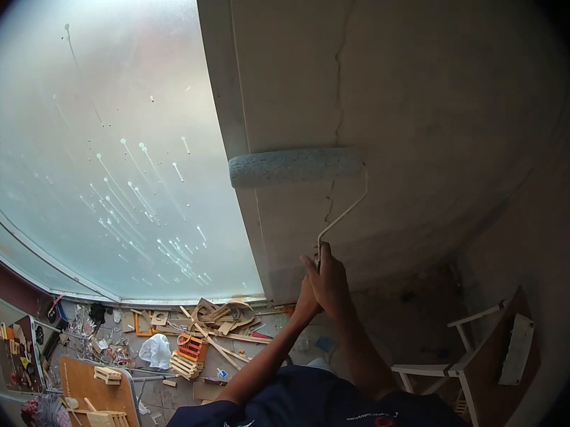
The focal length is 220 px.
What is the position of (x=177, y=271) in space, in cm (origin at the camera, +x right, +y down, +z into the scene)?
(-51.9, 28.2, 94.1)

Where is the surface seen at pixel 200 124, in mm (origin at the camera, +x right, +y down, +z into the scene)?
(-161, -170, 370)

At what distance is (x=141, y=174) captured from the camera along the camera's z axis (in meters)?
0.43

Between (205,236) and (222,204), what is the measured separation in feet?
0.65

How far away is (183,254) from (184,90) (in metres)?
0.66

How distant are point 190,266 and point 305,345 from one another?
0.95 metres

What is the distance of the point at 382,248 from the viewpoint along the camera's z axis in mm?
903

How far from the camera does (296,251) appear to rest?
68.4cm

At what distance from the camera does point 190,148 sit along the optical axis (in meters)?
0.41

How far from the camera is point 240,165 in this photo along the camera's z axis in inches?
13.18

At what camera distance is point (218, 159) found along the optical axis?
17.75 inches

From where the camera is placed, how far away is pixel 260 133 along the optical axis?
342 mm

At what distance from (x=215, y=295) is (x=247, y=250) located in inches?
30.36

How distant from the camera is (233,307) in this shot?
4.482 ft

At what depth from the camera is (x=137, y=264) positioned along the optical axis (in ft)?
2.73

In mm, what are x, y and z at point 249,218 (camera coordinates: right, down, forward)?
(-92, 13, 555)

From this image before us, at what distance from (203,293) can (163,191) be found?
3.398ft
